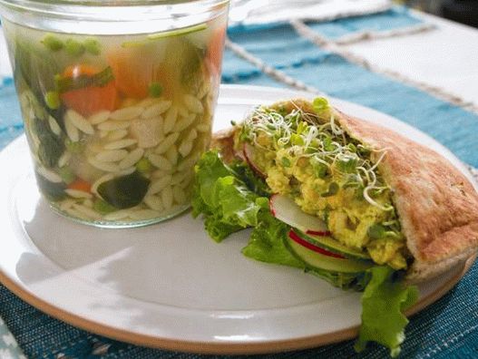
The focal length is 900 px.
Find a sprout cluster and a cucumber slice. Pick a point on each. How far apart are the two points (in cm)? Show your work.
Sprout cluster: at (317, 147), depth ≈ 41.8 cm
Cucumber slice: at (326, 260), depth ≈ 40.0 cm
Gap across the image ≈ 5.1 cm
Depth gap = 41.8 − 40.0 = 1.8 cm
Total distance = √(gap across the image² + depth gap²) = √(5.1² + 1.8²) = 5.4 cm
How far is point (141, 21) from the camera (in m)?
0.394
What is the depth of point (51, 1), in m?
0.382
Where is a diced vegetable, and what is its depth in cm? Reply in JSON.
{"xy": [87, 90], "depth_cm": 40.4}
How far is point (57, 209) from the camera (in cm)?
44.4
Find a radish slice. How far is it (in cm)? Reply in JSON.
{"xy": [297, 216], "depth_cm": 41.3}
